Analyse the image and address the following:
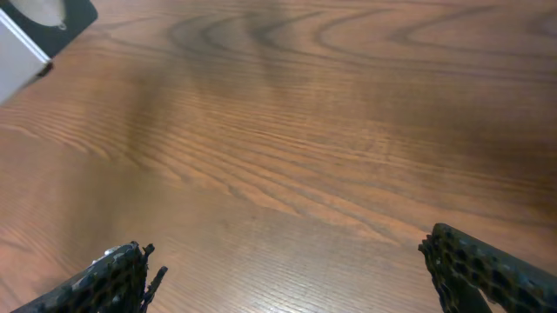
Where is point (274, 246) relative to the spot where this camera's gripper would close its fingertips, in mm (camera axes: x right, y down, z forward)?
(-1, 69, 225)

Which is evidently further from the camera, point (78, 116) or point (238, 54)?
point (78, 116)

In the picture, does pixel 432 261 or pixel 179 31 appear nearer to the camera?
pixel 432 261

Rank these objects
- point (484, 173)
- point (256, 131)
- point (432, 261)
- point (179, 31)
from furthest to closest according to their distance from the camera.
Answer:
point (179, 31) → point (256, 131) → point (484, 173) → point (432, 261)

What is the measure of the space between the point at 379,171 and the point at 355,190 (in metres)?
0.03

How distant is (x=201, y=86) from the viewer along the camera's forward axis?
43.9 centimetres

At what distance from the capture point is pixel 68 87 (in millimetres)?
574

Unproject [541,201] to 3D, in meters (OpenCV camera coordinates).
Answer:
(0.235, 0.041, 0.247)

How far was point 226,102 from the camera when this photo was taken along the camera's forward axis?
41.1 cm

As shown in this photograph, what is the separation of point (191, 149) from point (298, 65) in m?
0.19

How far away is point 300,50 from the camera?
39.2cm

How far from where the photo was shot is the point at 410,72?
326mm

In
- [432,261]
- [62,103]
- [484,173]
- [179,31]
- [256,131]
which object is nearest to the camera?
[432,261]

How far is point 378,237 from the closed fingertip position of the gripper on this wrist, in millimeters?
222

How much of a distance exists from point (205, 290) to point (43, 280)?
0.965 feet

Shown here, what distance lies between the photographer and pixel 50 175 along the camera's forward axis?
50.6 cm

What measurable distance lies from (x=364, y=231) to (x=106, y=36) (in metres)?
0.62

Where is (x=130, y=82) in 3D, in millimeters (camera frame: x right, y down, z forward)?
(-261, -132, 506)

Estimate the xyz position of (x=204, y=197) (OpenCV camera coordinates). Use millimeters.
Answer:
(-94, 56, 374)

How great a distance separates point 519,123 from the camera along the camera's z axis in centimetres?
27.2

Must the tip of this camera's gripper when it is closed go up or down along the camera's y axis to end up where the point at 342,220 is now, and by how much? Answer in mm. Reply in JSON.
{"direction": "down", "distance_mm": 35}

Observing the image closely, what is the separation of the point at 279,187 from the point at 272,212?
0.03m

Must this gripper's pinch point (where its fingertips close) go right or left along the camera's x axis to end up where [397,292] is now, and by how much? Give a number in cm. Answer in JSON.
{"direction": "right", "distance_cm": 11.5}

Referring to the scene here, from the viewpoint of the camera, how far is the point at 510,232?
24.8cm

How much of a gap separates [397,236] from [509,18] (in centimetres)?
26.8

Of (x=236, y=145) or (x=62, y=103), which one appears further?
(x=62, y=103)

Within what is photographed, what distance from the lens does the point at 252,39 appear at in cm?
43.1
